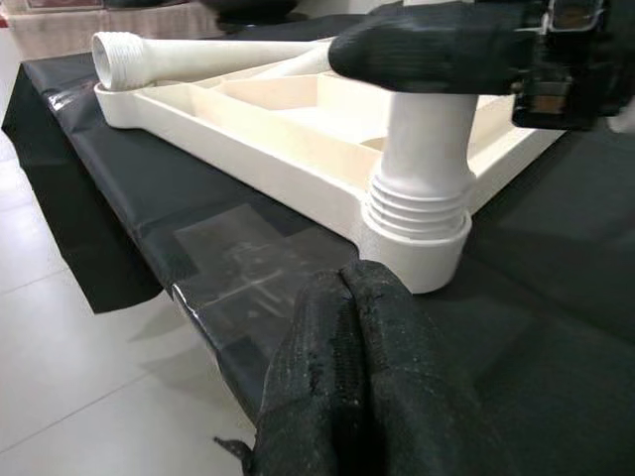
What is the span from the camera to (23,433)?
29.91 inches

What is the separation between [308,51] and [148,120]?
0.20 metres

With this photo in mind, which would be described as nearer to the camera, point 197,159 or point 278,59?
point 197,159

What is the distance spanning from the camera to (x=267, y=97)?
0.38 m

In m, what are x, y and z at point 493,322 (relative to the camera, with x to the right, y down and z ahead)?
(0.076, 0.038, 0.180)

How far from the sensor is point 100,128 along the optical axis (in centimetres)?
36.0

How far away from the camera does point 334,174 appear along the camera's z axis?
0.24 m

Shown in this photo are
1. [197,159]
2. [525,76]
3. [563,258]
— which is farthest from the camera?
[197,159]

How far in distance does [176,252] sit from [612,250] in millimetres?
239

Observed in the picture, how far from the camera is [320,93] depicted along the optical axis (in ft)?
1.31

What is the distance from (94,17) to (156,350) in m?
0.79

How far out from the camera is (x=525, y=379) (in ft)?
0.52

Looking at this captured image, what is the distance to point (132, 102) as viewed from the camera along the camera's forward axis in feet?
1.11

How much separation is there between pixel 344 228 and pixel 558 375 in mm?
115

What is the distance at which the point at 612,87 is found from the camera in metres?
0.11

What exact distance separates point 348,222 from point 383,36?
0.10 metres

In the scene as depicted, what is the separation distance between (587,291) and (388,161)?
12.2cm

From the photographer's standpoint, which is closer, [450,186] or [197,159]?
[450,186]

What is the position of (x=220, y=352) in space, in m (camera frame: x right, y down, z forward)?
(-0.043, 0.049, 0.172)

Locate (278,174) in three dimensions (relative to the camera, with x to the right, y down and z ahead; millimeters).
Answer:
(-25, -37, 237)

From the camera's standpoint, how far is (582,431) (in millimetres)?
142

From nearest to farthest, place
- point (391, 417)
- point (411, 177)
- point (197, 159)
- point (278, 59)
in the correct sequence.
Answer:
point (391, 417)
point (411, 177)
point (197, 159)
point (278, 59)

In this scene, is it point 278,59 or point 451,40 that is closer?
point 451,40
